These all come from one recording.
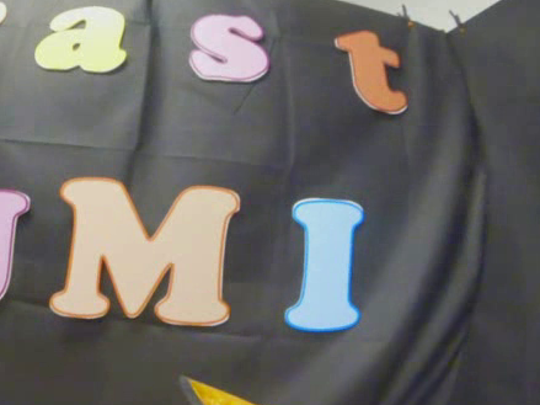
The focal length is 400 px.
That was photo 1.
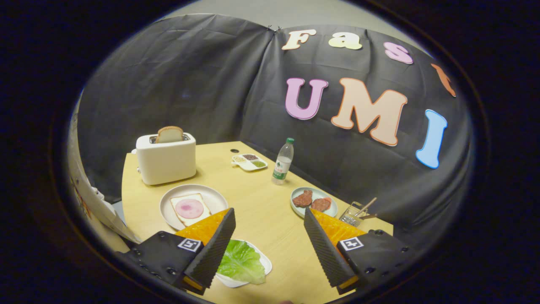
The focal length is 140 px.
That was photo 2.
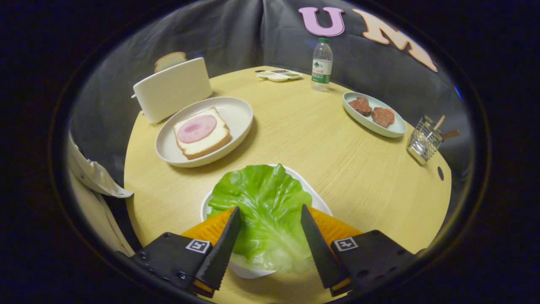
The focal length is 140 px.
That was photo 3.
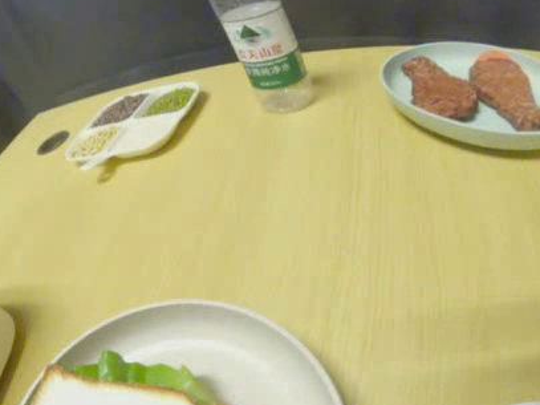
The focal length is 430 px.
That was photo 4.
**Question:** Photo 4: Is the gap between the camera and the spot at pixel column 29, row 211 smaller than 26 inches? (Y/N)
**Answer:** Y

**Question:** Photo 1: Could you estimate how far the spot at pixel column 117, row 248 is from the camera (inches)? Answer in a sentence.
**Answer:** The depth of the spot at pixel column 117, row 248 is 28.2 inches.

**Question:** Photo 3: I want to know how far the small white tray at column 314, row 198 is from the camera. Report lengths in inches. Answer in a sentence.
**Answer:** Seen from the camera, the small white tray at column 314, row 198 lies at a depth of 6.4 inches.

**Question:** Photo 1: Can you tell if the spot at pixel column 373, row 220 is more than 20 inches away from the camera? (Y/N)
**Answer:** Y

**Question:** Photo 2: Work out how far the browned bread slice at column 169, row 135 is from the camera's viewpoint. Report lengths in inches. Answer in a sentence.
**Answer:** The browned bread slice at column 169, row 135 lies at roughly 13.1 inches from the camera.

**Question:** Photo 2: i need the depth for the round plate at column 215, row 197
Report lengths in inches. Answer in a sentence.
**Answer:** Seen from the camera, the round plate at column 215, row 197 lies at a depth of 15.8 inches.

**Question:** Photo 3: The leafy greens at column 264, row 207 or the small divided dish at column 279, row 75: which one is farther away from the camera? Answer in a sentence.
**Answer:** Between the leafy greens at column 264, row 207 and the small divided dish at column 279, row 75, the more distant from the lens is the small divided dish.

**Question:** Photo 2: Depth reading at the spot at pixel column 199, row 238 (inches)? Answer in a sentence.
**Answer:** The range from the camera to the spot at pixel column 199, row 238 is 2.9 inches.

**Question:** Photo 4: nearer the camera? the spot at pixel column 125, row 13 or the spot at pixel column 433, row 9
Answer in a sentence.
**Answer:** Of the spot at pixel column 433, row 9 and the spot at pixel column 125, row 13, the one nearer the lens is the spot at pixel column 433, row 9.

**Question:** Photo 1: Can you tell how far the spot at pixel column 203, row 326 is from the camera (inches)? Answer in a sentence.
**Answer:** The picture puts the spot at pixel column 203, row 326 at a depth of 29.0 inches.

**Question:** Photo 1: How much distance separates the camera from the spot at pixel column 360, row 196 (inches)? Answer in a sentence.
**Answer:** The camera depth at the spot at pixel column 360, row 196 is 35.0 inches.

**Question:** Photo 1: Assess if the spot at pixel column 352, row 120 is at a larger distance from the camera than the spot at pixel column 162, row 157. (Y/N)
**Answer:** Y

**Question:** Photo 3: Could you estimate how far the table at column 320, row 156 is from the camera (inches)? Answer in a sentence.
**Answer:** From where the picture was taken, the table at column 320, row 156 is about 8.5 inches away.

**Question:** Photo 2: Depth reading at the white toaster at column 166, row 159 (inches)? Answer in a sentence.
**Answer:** The white toaster at column 166, row 159 is at a depth of 13.6 inches.

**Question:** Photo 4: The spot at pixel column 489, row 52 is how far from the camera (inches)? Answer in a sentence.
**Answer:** The range from the camera to the spot at pixel column 489, row 52 is 16.9 inches.

